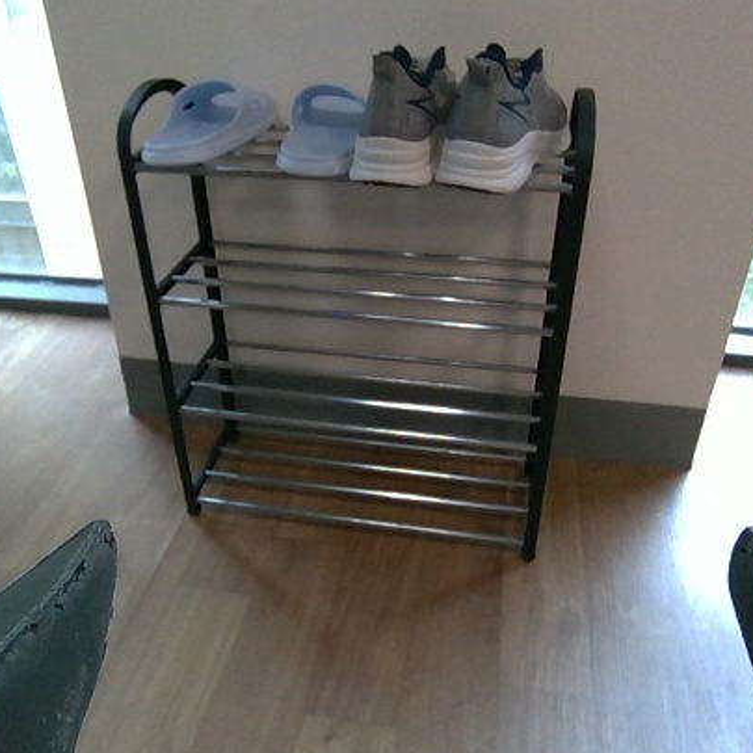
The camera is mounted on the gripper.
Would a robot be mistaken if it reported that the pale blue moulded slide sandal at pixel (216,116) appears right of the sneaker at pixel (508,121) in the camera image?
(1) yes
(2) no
(1)
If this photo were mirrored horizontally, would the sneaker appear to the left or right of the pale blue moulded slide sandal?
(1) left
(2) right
(1)
